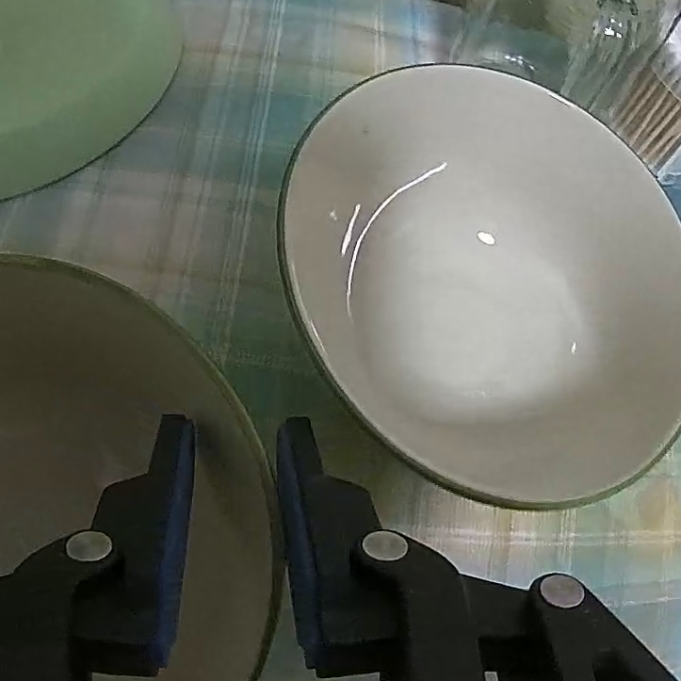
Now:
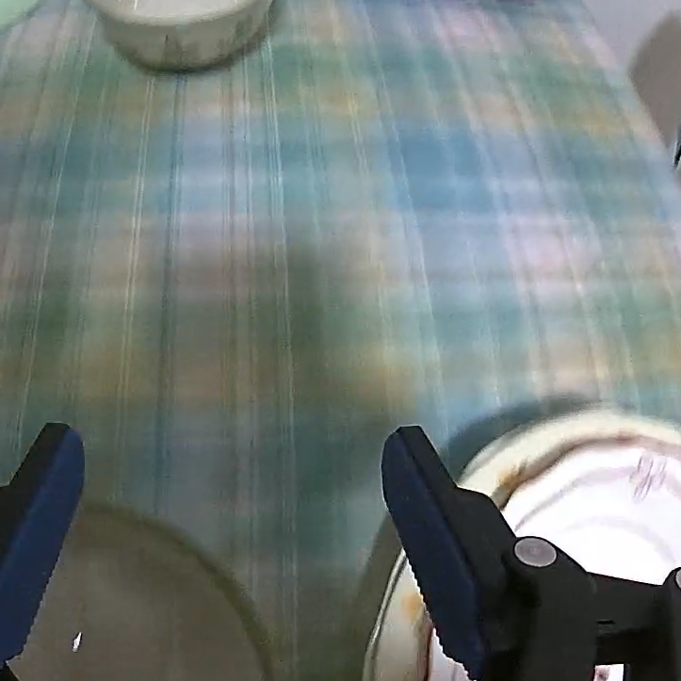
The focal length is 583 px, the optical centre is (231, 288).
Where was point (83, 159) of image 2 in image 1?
hidden
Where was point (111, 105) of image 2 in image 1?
hidden
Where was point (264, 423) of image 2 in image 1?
out of view
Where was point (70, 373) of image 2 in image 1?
out of view
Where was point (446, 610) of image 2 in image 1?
on the gripper
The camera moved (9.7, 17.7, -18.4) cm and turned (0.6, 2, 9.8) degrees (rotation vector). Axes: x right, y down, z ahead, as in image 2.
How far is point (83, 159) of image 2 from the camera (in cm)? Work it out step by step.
Same point in image 1: hidden, so can't triangulate
Estimated depth ≈ 33.5 cm
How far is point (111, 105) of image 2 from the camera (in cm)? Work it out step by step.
Same point in image 1: hidden, so can't triangulate
Estimated depth ≈ 35.4 cm
